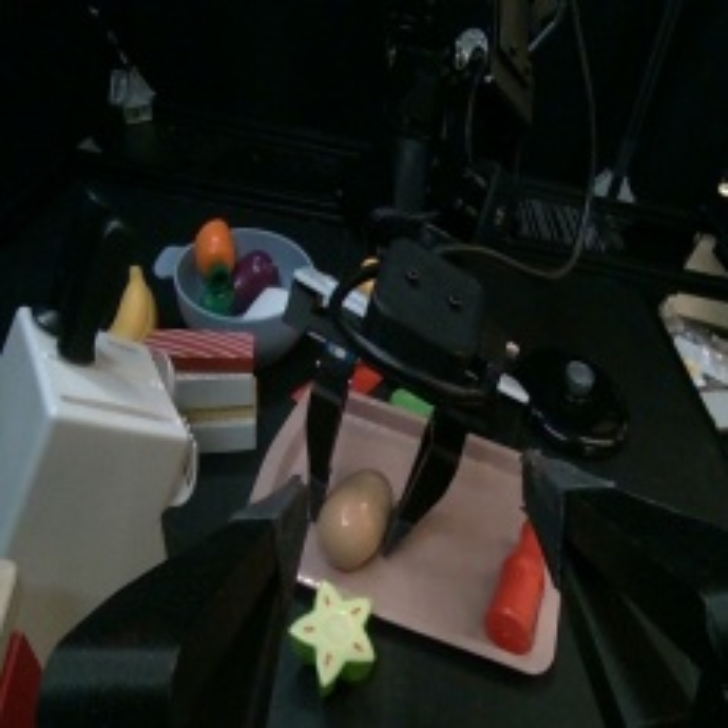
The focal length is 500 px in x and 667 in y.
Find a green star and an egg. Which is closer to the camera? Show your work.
Green star: at (330, 637), depth ~ 27.5 cm
Egg: at (349, 527), depth ~ 32.7 cm
Depths: 27.5 < 32.7
Closer: green star
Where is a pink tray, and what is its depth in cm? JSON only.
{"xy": [441, 583], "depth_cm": 33.9}
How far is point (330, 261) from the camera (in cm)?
56.1
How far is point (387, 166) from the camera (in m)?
0.561
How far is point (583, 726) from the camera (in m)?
0.298
